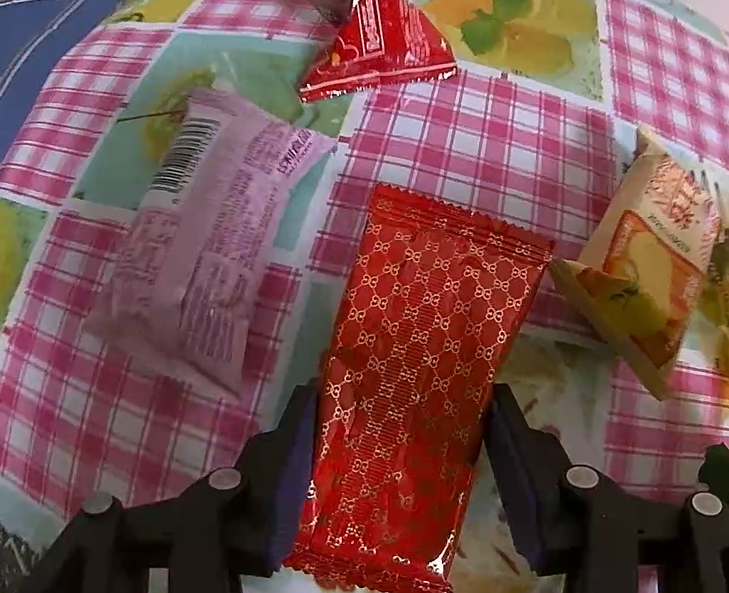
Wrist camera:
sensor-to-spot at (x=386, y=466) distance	11.0 cm.
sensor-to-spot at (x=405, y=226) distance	13.0 cm.
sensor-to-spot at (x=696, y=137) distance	18.8 cm.
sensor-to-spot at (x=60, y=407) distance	13.9 cm.
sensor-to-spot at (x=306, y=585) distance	12.5 cm.
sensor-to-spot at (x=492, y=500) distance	13.6 cm.
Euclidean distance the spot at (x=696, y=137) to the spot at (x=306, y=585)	29.4 cm.
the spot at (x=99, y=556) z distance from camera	5.6 cm.
